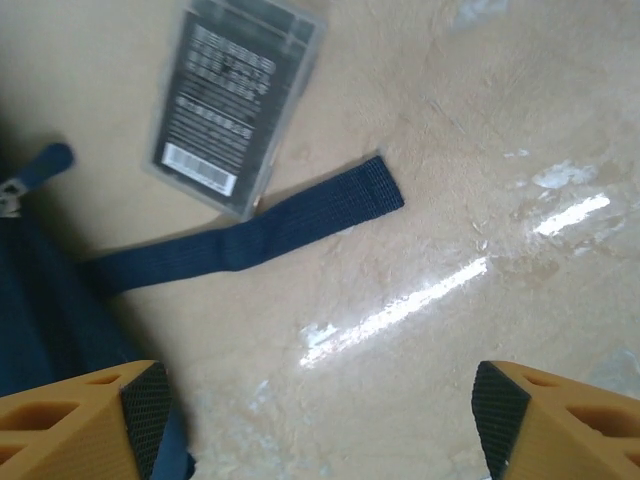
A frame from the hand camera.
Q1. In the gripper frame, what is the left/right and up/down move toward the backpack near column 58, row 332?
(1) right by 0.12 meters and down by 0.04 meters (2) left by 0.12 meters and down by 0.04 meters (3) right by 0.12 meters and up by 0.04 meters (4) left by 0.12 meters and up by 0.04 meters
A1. (2)

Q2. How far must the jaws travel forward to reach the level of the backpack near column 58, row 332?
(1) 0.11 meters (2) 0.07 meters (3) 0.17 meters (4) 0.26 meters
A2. (2)

